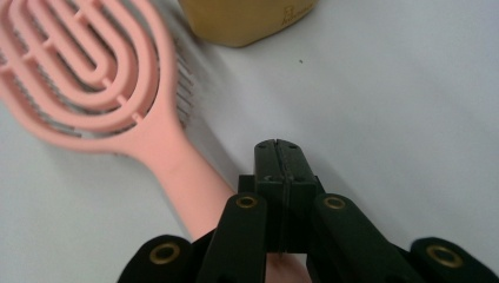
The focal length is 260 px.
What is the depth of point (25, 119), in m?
0.102
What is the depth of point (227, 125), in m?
0.130
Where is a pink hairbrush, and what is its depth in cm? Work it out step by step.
Position in the image: (88, 70)
Endpoints: (85, 150), (164, 26)
Size in the image = √((164 - 85)² + (150 - 26)²) = 147 px
True size ≈ 6.3 cm
Depth = focal length × true size / size in the image = 260 × 6.3 / 147 = 11.1 cm
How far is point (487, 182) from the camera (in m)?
0.115
